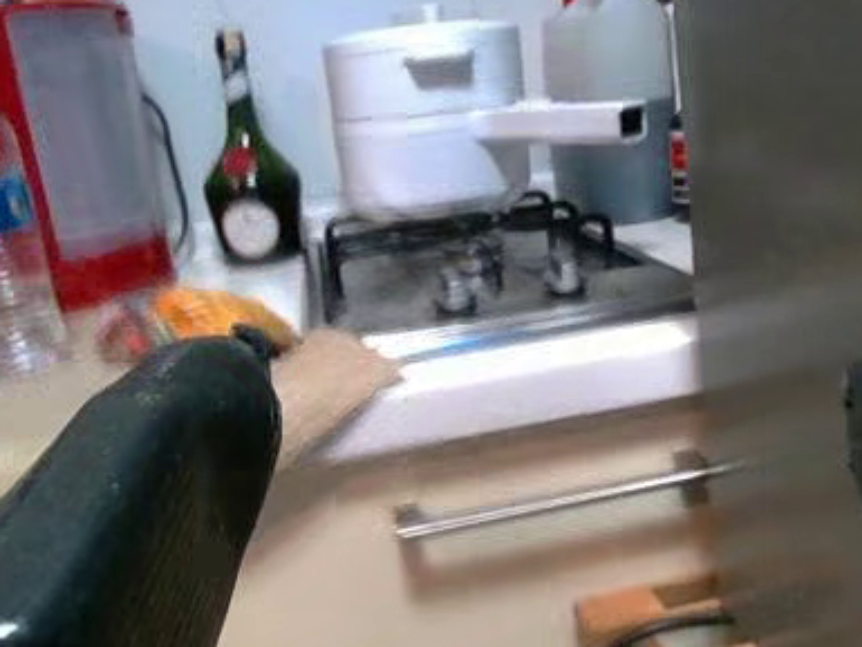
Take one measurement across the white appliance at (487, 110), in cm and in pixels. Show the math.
True span ≈ 16.7 cm
Edge pixels: (475, 21), (501, 205)
Span in the image = √((501 - 475)² + (205 - 21)²) = 186 px
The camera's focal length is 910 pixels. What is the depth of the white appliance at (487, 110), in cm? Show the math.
Depth = focal length × true span / span in the image = 910 × 16.7 / 186 = 81.7 cm
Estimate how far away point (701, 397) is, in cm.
55.0
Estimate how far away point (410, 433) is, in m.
0.537
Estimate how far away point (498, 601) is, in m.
0.584
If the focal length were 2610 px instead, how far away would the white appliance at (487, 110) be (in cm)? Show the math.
Depth = focal length × true span / span in the image = 2610 × 16.7 / 186 = 234.3 cm
